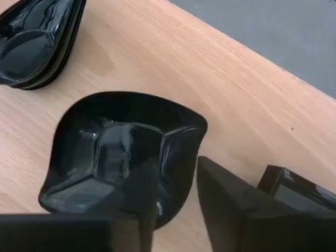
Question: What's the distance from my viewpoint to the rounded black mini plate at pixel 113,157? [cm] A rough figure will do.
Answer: 14 centimeters.

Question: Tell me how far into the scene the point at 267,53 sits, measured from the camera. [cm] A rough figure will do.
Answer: 82 centimeters.

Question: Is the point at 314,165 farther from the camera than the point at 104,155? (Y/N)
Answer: Y.

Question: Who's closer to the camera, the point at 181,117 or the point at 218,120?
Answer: The point at 181,117.

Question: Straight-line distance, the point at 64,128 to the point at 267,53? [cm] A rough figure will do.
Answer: 84 centimeters.

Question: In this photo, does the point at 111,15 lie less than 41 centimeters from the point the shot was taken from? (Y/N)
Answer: Y.

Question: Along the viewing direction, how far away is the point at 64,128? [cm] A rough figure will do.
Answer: 14 centimeters.

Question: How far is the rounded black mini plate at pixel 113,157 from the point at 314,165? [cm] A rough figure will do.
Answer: 15 centimeters.

